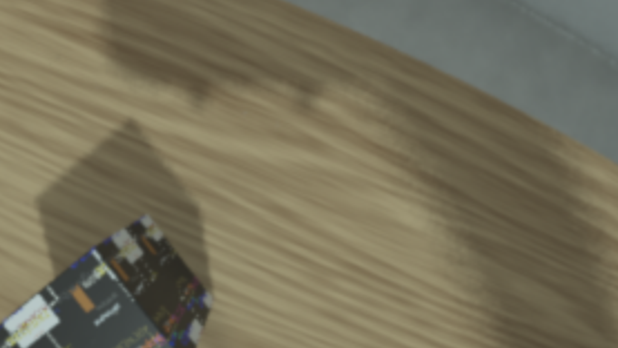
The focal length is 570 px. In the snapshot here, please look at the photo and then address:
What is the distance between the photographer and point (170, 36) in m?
0.297

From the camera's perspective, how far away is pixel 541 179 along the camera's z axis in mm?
315

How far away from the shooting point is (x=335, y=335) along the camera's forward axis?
1.027 ft

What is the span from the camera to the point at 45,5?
29.1 centimetres

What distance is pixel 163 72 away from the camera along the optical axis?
298 mm

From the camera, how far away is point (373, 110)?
1.005 feet

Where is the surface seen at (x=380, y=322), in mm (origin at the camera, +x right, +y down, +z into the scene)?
(41, 84, 314)

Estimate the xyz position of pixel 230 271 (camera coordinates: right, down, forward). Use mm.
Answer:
(-43, 53, 307)

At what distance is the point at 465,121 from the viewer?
310 mm

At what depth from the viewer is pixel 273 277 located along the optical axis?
0.309 m

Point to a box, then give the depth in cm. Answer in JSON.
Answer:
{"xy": [105, 329], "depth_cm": 20.9}
